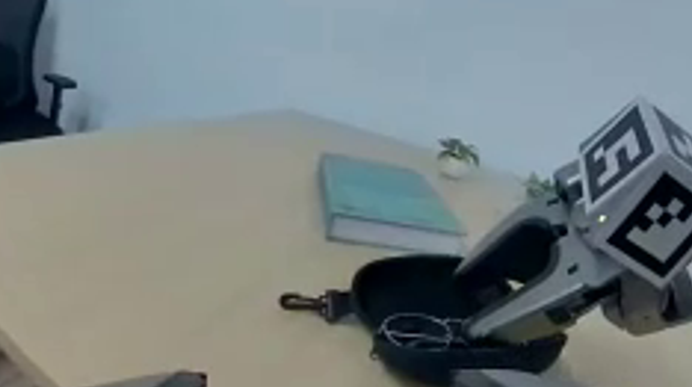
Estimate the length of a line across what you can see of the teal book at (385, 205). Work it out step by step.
Physical size: about 17.3 cm
Edge pixels: (324, 196), (453, 215)
Apparent size = sqrt((453 - 324)^2 + (215 - 196)^2) = 130 px
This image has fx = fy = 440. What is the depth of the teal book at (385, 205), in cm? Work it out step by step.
Depth = focal length * physical size / apparent size = 440 * 17.3 / 130 = 58.6 cm
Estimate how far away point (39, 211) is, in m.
0.420
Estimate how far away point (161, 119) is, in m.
1.632
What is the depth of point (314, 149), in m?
0.896
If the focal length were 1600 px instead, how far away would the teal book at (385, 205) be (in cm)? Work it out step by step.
Depth = focal length * physical size / apparent size = 1600 * 17.3 / 130 = 212.9 cm
